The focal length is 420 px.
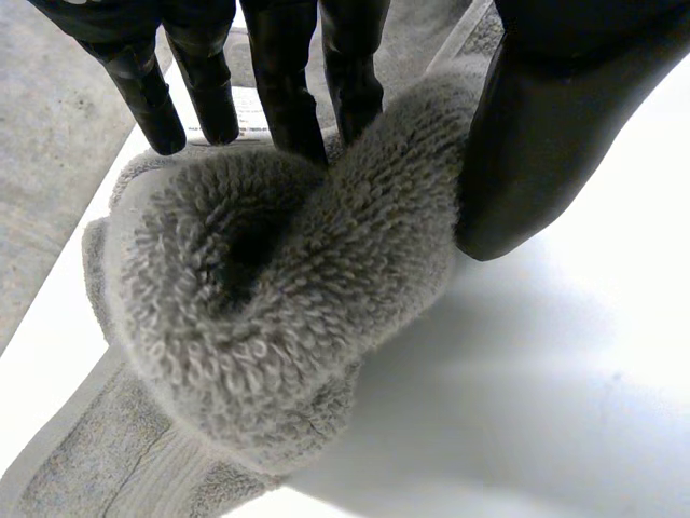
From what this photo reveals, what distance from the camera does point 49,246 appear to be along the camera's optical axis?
0.591 meters

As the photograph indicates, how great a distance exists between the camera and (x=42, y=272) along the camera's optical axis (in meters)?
0.583

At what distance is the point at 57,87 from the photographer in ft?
2.006

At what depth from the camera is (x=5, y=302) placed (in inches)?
21.66

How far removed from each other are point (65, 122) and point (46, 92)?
0.044 m

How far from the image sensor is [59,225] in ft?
1.980

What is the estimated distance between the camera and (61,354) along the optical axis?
1.329 feet

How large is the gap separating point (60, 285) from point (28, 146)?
213 mm

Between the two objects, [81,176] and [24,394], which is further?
[81,176]

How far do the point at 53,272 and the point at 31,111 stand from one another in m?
0.227

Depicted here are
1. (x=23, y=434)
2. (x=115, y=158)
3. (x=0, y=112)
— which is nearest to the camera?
(x=23, y=434)

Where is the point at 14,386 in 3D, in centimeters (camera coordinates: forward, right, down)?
(45.0, -35.5, 13.3)

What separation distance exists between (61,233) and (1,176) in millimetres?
99

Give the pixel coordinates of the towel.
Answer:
(270, 302)

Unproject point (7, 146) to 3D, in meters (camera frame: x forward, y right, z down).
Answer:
(0.561, -0.454, -0.156)

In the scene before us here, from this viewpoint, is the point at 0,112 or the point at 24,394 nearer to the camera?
the point at 24,394

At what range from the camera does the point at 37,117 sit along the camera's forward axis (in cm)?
58.9

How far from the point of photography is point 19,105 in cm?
57.5
